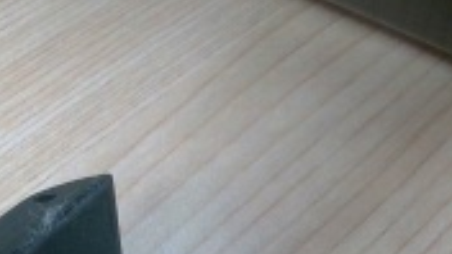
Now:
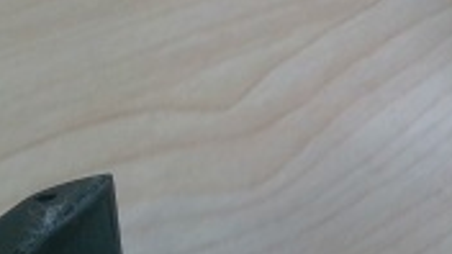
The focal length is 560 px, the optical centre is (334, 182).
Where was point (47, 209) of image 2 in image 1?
on the gripper
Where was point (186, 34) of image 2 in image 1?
out of view
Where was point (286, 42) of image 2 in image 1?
out of view
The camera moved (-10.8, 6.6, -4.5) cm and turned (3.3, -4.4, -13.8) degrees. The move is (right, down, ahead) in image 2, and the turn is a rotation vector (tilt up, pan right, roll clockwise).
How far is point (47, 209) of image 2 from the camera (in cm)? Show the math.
Same point in image 1: it moves with the camera, so can't triangulate
Depth by eye ≈ 7.7 cm
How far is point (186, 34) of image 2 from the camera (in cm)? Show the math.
Same point in image 1: out of view, so can't triangulate
Depth by eye ≈ 16.1 cm
